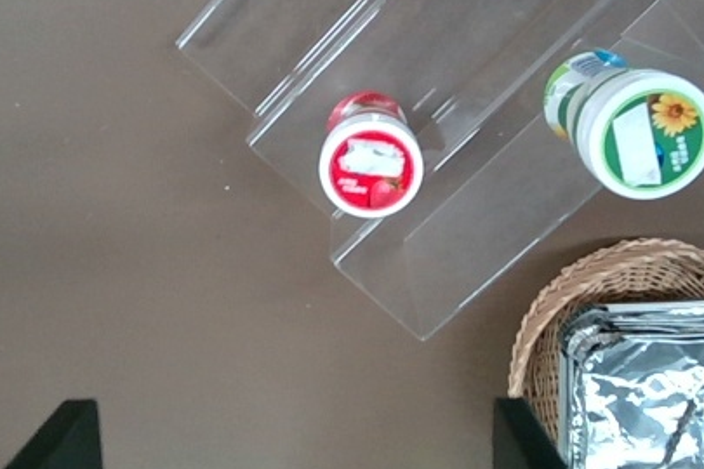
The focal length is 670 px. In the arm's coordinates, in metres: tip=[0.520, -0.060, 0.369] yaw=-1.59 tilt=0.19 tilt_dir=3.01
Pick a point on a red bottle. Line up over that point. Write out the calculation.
Red bottle: at (371, 155)
Where the gripper would land: (332, 154)
Error right in the image ≈ 0.020 m
Error up in the image ≈ -0.002 m
Image right, in the arm's axes = (cos(yaw), sin(yaw)) = (cos(-1.59), sin(-1.59)) = (-0.019, -1.000)
Image up, in the arm's axes = (-sin(yaw), cos(yaw)) = (1.000, -0.019)
Move = error right × image right + error up × image up = 0.020 × (-0.019, -1.000) + (-0.002) × (1.000, -0.019) = (-0.002, -0.020) m
New position = tip + move = (0.520, -0.060) + (-0.002, -0.020) = (0.518, -0.080) m
Length of the move = √((-0.002)² + (-0.020)²) = 0.02010 m
Lined up before moving (within 0.02 m)? 0.02010 ≥ 0.02, so no
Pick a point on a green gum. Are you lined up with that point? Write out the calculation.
Green gum: at (635, 124)
Where the gripper would land: (332, 154)
Error right in the image ≈ 0.129 m
Error up in the image ≈ 0.029 m
Image right, in the arm's axes = (cos(yaw), sin(yaw)) = (cos(-1.59), sin(-1.59)) = (-0.019, -1.000)
Image up, in the arm's axes = (-sin(yaw), cos(yaw)) = (1.000, -0.019)
Move = error right × image right + error up × image up = 0.129 × (-0.019, -1.000) + 0.029 × (1.000, -0.019) = (0.027, -0.130) m
New position = tip + move = (0.520, -0.060) + (0.027, -0.130) = (0.547, -0.190) m
Length of the move = √(0.027² + (-0.130)²) = 0.133 m
Lined up (within 0.02 m)? 0.133 ≥ 0.02, so no
